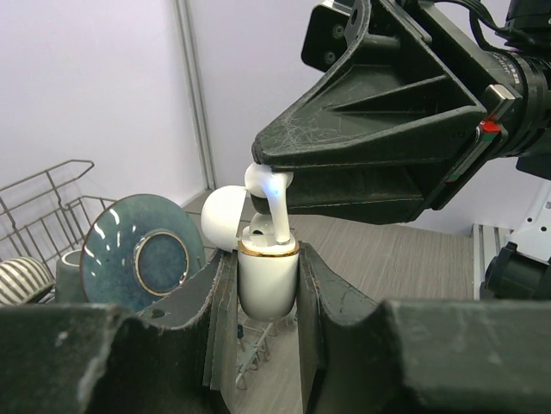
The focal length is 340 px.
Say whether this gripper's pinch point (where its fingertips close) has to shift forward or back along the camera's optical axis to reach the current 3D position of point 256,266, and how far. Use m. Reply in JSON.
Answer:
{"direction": "back", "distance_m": 0.035}

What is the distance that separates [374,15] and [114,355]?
175 millimetres

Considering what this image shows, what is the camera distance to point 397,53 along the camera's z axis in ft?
0.48

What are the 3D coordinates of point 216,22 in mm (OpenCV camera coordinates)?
(-145, -451, 815)

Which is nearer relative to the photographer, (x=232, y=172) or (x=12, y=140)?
(x=12, y=140)

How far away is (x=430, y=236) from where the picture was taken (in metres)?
0.73

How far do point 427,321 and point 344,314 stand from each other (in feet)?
0.13

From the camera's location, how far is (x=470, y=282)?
0.60 metres

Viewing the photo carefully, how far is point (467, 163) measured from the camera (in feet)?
0.44

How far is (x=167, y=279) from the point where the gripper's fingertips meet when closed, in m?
0.38

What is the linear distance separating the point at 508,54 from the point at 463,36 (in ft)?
0.13

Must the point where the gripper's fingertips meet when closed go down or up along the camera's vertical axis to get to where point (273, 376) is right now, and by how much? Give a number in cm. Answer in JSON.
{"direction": "down", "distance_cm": 21.3}

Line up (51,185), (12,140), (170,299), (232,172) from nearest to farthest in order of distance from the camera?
(170,299)
(12,140)
(51,185)
(232,172)

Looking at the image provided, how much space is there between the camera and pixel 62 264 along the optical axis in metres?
0.51

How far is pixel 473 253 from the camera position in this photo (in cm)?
67.1

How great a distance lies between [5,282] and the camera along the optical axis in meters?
0.51

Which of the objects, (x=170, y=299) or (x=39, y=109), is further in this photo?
(x=39, y=109)

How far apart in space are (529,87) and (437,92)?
0.203 ft

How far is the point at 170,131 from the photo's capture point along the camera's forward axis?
883 millimetres

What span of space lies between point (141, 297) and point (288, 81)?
587 mm

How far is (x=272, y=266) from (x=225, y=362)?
3.6 cm

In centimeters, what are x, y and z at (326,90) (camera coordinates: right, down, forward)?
(1.9, -4.5, 12.9)

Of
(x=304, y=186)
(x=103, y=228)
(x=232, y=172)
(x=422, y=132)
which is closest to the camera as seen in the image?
(x=422, y=132)

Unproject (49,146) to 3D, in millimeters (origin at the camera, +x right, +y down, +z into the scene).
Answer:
(-420, -116, 620)

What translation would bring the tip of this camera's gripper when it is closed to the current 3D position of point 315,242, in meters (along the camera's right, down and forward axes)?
(0.089, 0.056, 0.589)

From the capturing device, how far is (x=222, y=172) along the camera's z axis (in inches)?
39.97

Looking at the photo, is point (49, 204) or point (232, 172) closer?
point (49, 204)
